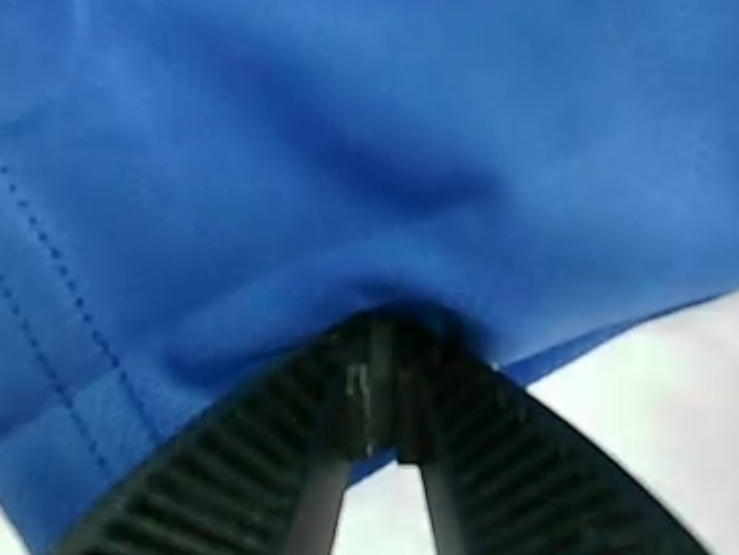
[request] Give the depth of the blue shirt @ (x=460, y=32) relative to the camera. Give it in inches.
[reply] 4.5 in.
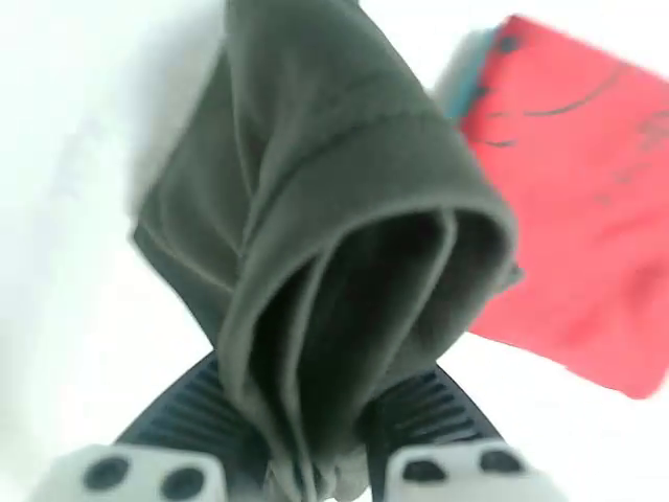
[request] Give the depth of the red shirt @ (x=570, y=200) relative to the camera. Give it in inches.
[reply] 8.6 in.
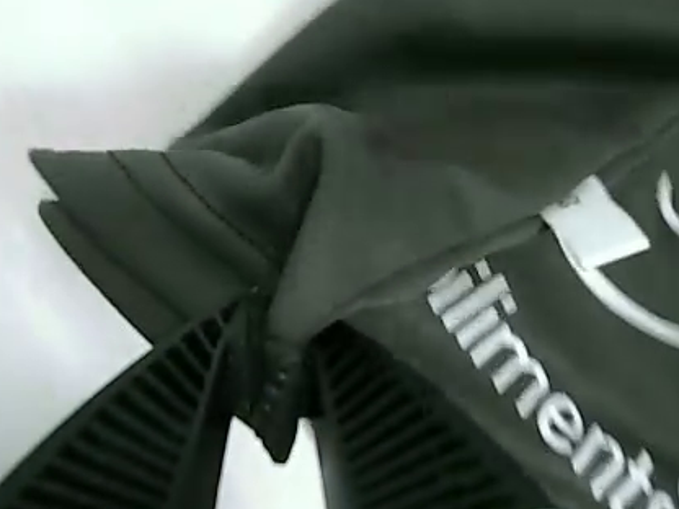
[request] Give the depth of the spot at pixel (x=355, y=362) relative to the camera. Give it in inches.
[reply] 4.5 in.
